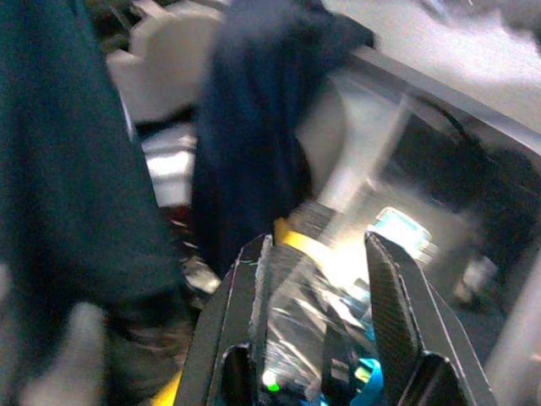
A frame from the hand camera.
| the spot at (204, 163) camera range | 31.4 centimeters. |
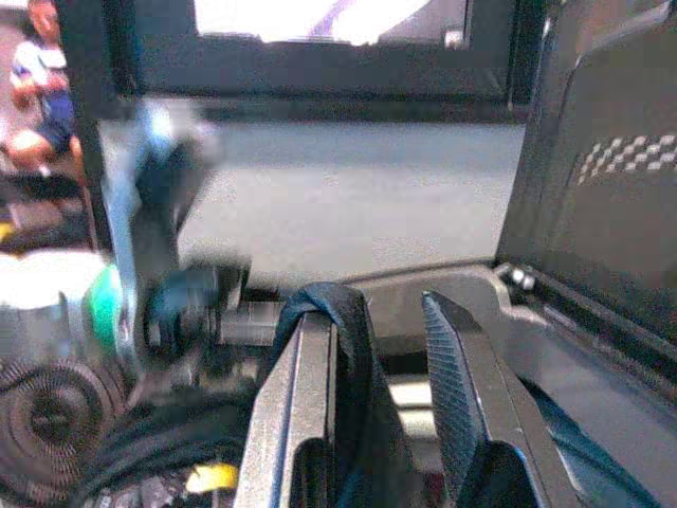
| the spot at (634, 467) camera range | 28.6 centimeters. |
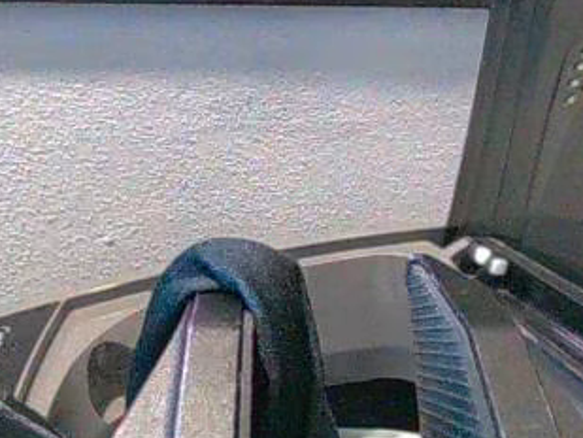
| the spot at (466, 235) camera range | 49.4 centimeters. |
